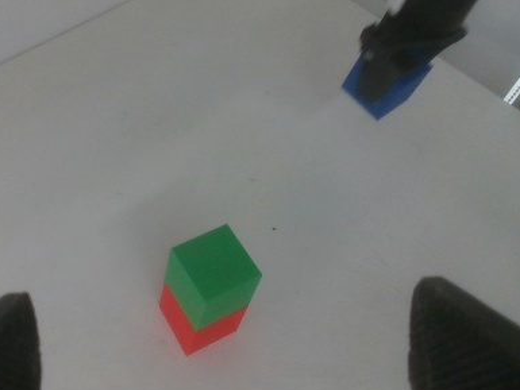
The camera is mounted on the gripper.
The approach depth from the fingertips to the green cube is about 265 mm.
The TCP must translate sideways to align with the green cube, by 1 mm to the left.
